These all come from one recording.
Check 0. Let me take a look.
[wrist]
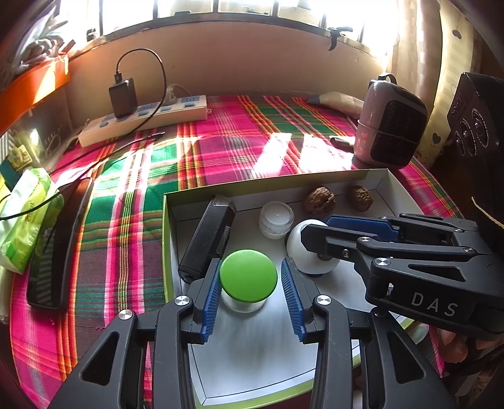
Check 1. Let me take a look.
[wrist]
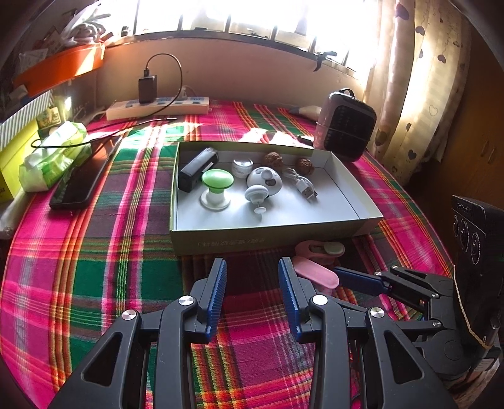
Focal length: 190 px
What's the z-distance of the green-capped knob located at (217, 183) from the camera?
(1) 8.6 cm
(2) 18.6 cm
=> (2) 18.6 cm
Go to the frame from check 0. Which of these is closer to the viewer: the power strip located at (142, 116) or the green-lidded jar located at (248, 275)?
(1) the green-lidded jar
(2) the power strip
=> (1) the green-lidded jar
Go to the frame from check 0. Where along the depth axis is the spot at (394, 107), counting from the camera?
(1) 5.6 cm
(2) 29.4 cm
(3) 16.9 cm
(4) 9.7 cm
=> (3) 16.9 cm
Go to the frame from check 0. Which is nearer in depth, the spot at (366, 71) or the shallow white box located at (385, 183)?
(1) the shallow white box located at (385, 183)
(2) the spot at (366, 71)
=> (1) the shallow white box located at (385, 183)
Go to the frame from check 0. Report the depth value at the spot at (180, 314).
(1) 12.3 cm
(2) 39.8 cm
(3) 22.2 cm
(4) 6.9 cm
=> (4) 6.9 cm
